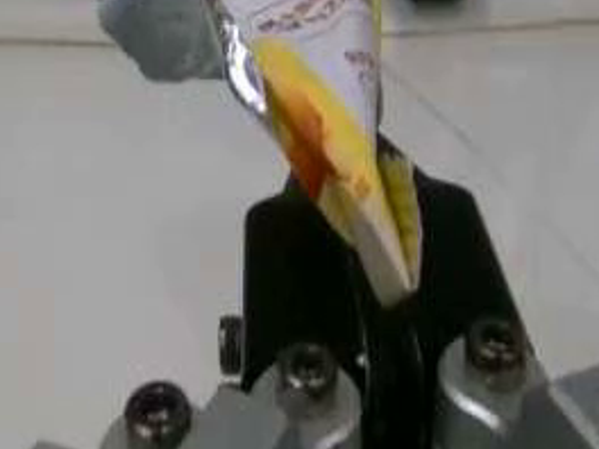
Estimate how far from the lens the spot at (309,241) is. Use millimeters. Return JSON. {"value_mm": 119}
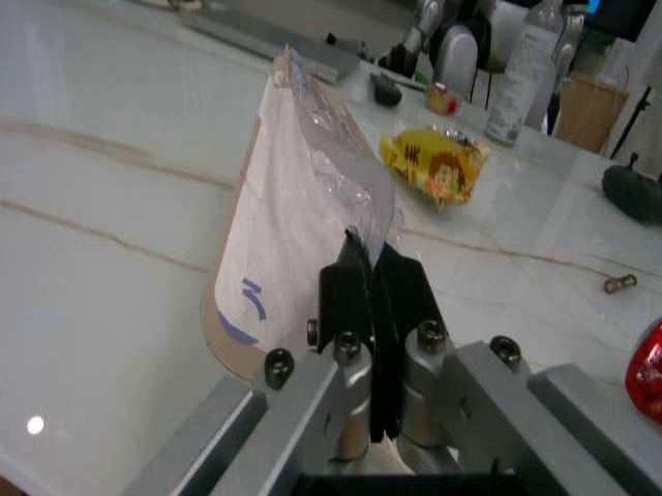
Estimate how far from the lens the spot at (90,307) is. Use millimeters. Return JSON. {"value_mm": 179}
